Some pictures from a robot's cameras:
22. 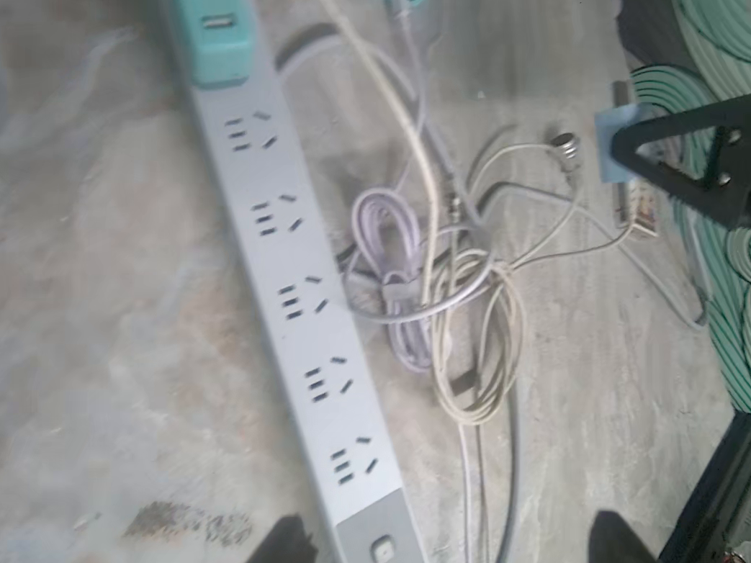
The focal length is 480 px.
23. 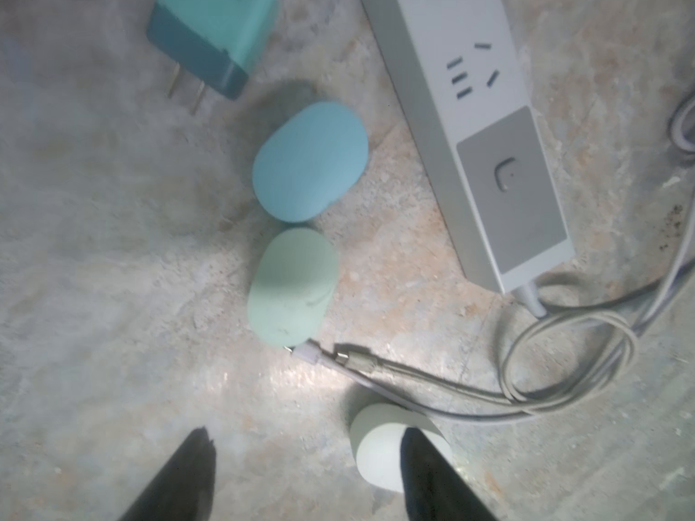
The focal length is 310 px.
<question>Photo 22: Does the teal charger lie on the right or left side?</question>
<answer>left</answer>
